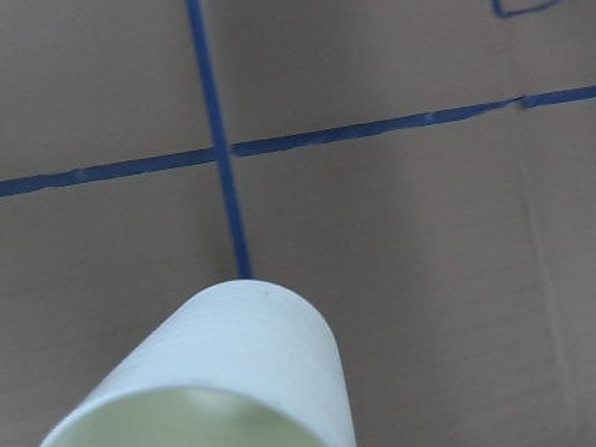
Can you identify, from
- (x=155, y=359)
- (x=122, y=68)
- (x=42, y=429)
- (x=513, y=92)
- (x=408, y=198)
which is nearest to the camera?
(x=155, y=359)

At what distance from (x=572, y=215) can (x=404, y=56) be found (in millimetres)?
193

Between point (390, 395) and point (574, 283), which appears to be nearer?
point (390, 395)

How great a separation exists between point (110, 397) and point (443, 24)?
0.48 meters

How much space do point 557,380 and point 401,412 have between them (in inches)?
5.40

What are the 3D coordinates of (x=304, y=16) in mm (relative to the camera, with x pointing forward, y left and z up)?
(510, -5, 158)

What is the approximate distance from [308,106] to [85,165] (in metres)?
0.17

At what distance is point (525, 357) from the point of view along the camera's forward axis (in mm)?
512

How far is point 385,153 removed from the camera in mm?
510

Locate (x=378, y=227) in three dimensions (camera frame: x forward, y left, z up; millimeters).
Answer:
(499, -62, -3)

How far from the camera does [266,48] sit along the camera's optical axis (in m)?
0.50

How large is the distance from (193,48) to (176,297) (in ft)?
0.60

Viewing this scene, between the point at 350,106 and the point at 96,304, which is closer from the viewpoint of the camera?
the point at 96,304

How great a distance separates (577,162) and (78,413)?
20.10 inches

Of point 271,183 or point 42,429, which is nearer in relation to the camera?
point 42,429

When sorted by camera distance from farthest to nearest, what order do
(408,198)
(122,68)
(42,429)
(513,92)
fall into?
(513,92) → (408,198) → (122,68) → (42,429)

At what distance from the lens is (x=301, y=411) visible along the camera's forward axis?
13.0 cm

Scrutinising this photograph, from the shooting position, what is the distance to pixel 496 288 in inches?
20.27

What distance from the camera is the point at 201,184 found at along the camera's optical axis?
1.551 feet

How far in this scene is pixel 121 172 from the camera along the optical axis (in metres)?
0.46

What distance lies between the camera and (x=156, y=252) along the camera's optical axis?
18.05 inches

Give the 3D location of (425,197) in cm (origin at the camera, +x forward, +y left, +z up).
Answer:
(51.2, -10.0, 2.0)

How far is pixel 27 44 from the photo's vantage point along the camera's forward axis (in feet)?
1.51
